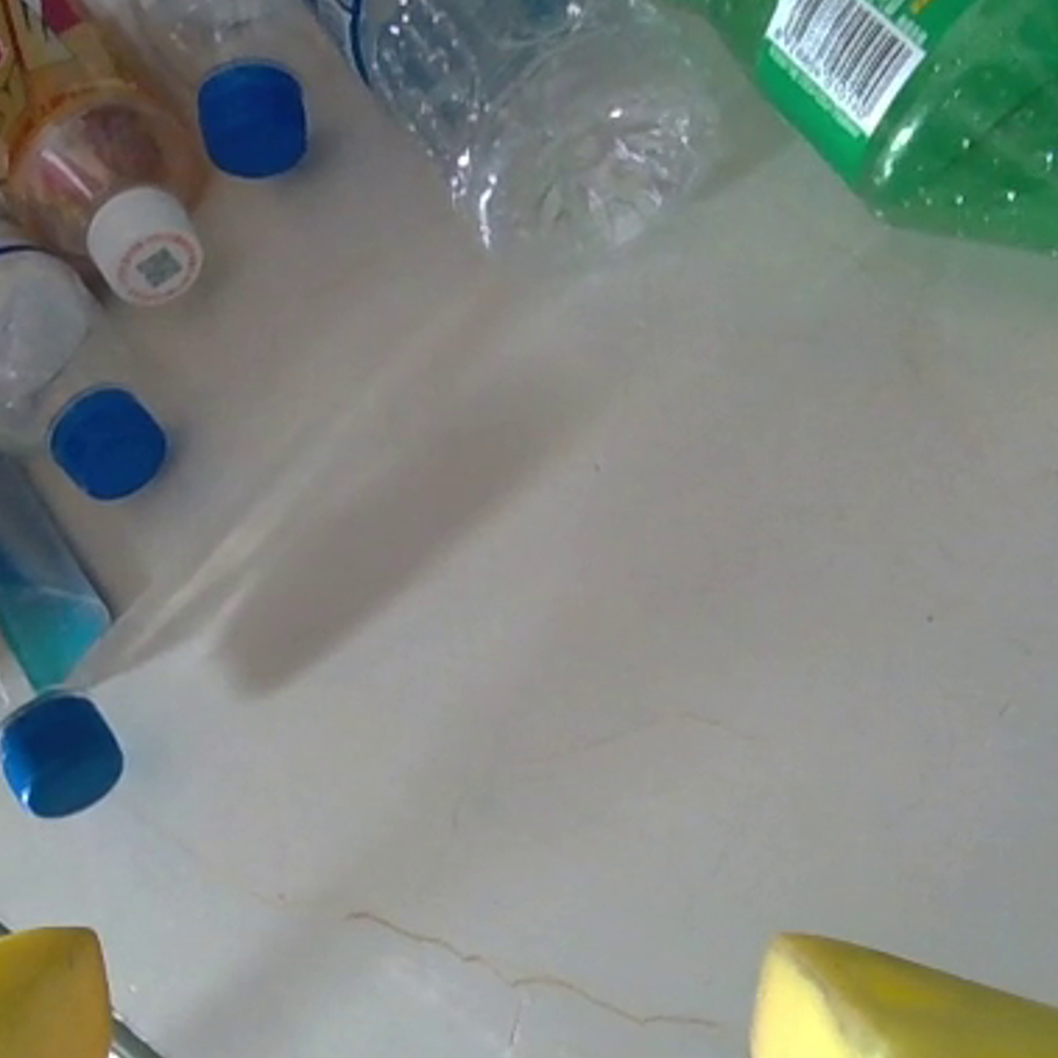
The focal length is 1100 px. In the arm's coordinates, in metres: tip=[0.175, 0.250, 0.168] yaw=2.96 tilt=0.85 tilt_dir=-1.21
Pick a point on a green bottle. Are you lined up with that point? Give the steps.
Green bottle: at (989, 76)
Spot straight below the gripper: (810, 908)
Offset right in the image ≈ 0.050 m
Offset up in the image ≈ 0.142 m
Image right, in the arm's axes = (cos(yaw), sin(yaw)) = (cos(2.96), sin(2.96)) = (-0.984, 0.181)
Image up, in the arm's axes = (-sin(yaw), cos(yaw)) = (-0.181, -0.984)
Move = offset right × image right + offset up × image up = 0.050 × (-0.984, 0.181) + 0.142 × (-0.181, -0.984) = (-0.075, -0.131) m
Goal = tip + move = (0.175, 0.250) + (-0.075, -0.131) = (0.100, 0.119) m
Length of the move = √((-0.075)² + (-0.131)²) = 0.151 m
Lined up (within 0.02 m)? 0.151 ≥ 0.02, so no
